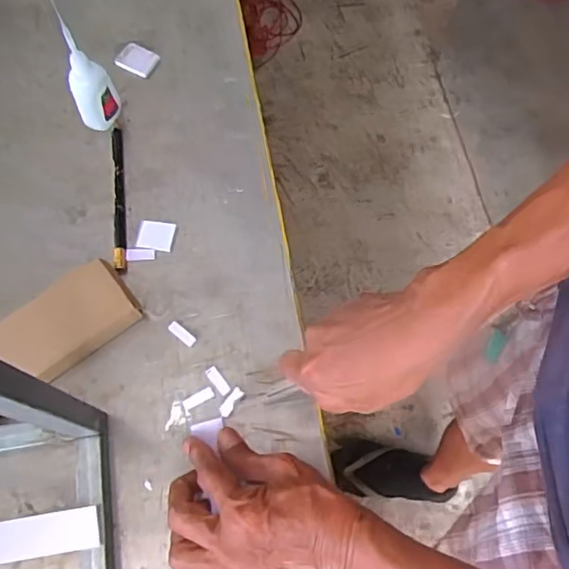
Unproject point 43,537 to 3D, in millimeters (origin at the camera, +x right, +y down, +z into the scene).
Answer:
(-170, 178, 411)

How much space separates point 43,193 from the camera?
534 mm

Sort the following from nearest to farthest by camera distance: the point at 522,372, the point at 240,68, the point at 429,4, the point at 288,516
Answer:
the point at 288,516
the point at 522,372
the point at 240,68
the point at 429,4

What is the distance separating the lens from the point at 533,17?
62.30 inches

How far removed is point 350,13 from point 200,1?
1.12 m

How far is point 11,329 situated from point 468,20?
1.52 m

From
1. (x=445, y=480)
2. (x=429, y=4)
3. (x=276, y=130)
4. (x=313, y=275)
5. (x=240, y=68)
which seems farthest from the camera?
(x=429, y=4)

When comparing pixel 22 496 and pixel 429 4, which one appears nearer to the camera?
pixel 22 496

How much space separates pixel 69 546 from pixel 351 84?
4.417ft

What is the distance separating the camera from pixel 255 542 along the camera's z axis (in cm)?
37.9

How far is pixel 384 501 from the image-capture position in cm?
113.3

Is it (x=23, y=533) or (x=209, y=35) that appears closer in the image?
(x=23, y=533)

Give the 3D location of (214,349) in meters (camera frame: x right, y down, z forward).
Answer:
(-0.059, 0.054, 0.490)

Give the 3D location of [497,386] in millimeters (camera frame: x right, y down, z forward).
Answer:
(212, 101, 581)

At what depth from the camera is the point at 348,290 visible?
1.31 metres

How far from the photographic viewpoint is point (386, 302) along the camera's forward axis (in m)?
0.39

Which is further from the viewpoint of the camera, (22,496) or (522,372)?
(522,372)

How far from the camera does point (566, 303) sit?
15.61 inches

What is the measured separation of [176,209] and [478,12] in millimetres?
1391

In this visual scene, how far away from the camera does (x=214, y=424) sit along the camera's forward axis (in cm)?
46.1

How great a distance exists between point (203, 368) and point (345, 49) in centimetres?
130.6

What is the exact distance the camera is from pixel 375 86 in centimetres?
150.8

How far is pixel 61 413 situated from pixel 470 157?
1.24m
